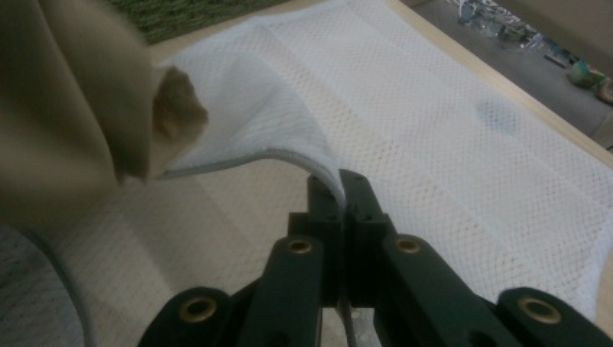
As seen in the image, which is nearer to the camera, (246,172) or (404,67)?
(246,172)

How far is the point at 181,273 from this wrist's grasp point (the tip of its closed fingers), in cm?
12.9

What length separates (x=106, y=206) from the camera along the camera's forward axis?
203mm

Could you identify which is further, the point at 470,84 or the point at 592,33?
the point at 592,33

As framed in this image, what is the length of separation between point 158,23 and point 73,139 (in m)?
0.233

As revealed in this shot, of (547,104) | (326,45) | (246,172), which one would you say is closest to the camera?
(246,172)

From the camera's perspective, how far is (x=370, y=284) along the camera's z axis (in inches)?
3.09

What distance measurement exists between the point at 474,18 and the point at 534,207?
2.095 m

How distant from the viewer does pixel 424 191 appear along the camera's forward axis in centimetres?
26.4

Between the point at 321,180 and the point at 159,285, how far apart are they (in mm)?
144

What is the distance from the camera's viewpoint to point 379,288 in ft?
0.236

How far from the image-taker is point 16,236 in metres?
0.175

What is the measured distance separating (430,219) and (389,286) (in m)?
0.204

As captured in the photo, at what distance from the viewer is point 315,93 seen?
30.0cm

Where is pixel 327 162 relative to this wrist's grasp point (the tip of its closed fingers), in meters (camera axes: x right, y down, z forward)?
(-0.002, -0.010, -0.011)

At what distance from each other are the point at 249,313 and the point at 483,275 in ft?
0.774

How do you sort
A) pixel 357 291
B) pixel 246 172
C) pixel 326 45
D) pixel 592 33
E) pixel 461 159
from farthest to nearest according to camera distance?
pixel 592 33, pixel 326 45, pixel 461 159, pixel 246 172, pixel 357 291

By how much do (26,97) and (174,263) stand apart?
0.446 feet

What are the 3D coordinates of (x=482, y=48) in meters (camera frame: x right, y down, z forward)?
(1.030, -0.730, 1.824)

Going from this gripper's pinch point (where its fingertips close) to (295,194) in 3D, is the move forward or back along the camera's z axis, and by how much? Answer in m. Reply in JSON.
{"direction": "forward", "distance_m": 0.122}

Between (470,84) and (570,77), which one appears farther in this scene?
(570,77)

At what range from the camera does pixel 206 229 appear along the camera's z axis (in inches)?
8.30

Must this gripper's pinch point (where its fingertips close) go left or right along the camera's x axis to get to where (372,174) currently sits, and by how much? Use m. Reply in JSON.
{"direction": "right", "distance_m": 0.047}

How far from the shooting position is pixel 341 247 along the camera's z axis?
3.14 inches

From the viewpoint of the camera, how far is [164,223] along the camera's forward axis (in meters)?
0.207

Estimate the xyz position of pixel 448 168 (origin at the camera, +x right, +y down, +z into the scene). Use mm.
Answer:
(129, -4, 283)

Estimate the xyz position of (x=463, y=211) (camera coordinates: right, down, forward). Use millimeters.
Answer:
(131, 32, 260)
